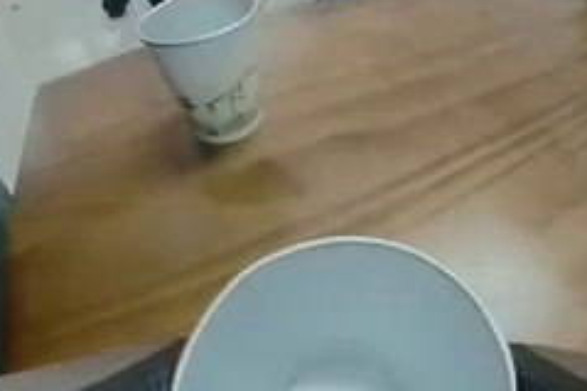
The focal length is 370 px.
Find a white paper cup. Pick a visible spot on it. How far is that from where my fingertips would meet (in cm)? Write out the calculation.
Where the fingertips would meet: at (318, 340), depth: about 10.7 cm
White paper cup: at (202, 79), depth: about 20.7 cm
Forward = object depth - fingertip depth = 20.7 - 10.7 = 10.0 cm
Right of the fingertips: about -7.5 cm
Down from the fingertips: about -10.4 cm
Total distance = sqrt(forward^2 + right^2 + down^2) = sqrt(10.0^2 + (-7.5)^2 + (-10.4)^2) = 16.3 cm
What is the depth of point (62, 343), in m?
0.159
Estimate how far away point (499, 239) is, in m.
0.199
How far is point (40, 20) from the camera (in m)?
2.234
